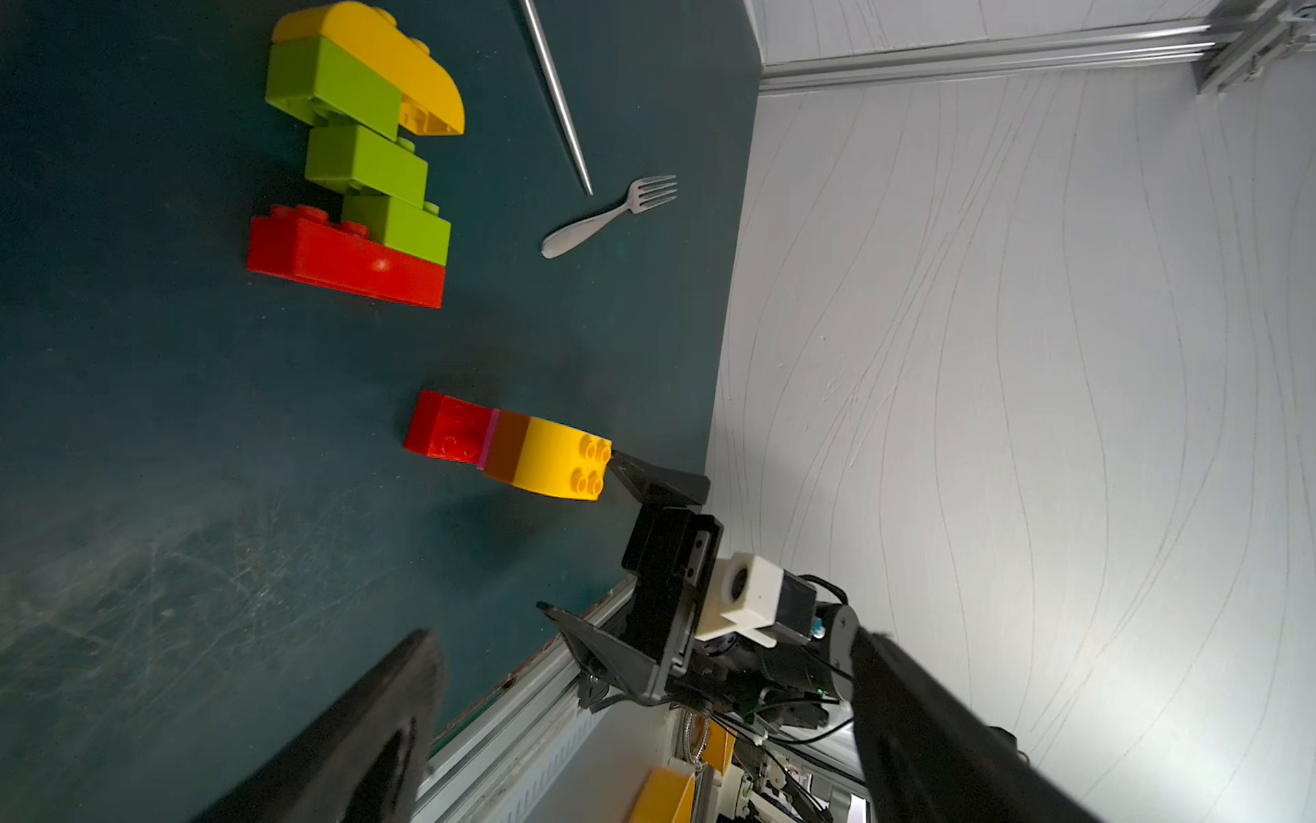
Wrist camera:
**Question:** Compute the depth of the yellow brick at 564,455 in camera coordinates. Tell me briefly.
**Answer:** 23.1 cm or so.

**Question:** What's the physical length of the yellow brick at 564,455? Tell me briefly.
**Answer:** Best guess, 4.7 cm.

